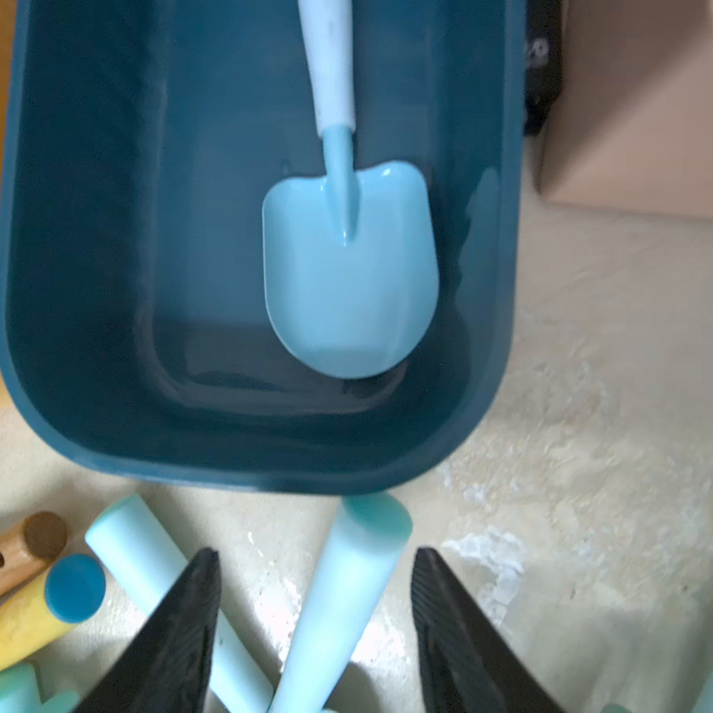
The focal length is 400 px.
Tell me how far the end effector's fingertips are from the dark blue storage box located at <161, 112>.
1: 20.2 cm
2: 30.2 cm
1
Tell me how far the end effector's fingertips are from the light blue shovel located at <347, 226>.
1: 6.7 cm
2: 12.3 cm
3: 3.7 cm
4: 2.0 cm
2
Tell me how far the end effector's fingertips are from the wooden handle located at <15, 558>.
1: 29.6 cm
2: 14.7 cm
2
